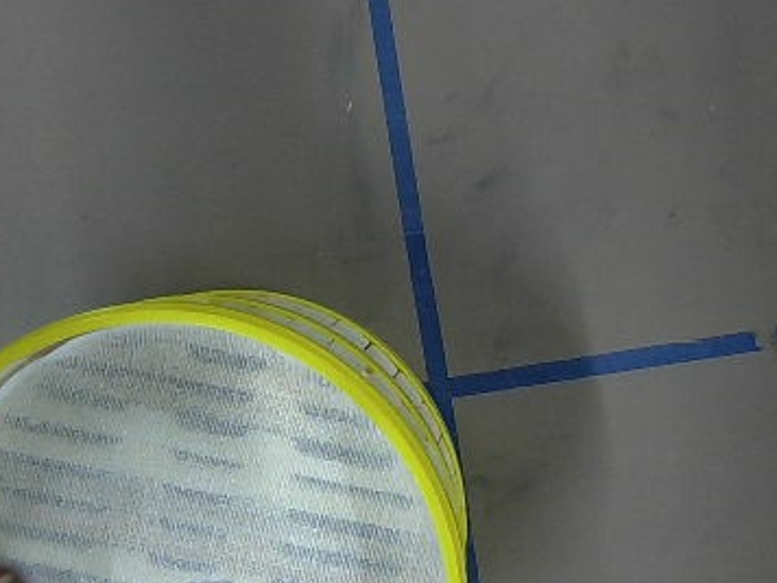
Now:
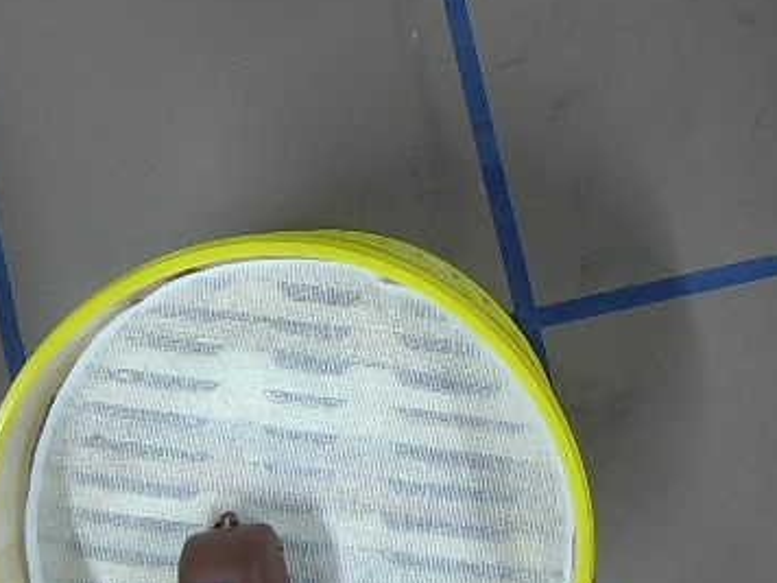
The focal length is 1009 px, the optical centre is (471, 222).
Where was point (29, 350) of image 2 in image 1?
out of view
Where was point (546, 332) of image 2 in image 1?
[457, 403]
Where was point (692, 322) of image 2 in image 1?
[598, 402]
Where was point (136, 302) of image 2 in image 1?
[49, 353]
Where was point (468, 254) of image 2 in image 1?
[386, 322]
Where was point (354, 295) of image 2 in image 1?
[260, 361]
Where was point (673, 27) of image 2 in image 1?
[598, 115]
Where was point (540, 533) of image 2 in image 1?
out of view
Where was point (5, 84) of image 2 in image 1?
out of view
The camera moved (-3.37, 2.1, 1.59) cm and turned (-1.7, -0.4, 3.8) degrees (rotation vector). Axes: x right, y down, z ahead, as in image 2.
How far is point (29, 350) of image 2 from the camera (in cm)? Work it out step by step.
Match in image 1: out of view, so can't triangulate
Depth ≈ 48.5 cm
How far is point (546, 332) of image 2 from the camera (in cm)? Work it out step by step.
Match in image 1: (457, 403)
Lens distortion: small
Without the rotation = (457, 403) rotated by (1.7, 0.4, -3.8) degrees = (475, 373)
Disparity in x = 475 - 546 = -71 px
Pixels from centre = 475 - 471 = 4 px
Depth = (focal length * move right - pixels from centre * move ahead) / disparity = (1009 * (-3.37) - 4 * 1.59) / (-71) = (-3400.33 - 6.36) / (-71) = -3406.69 / (-71) = 48.0 cm
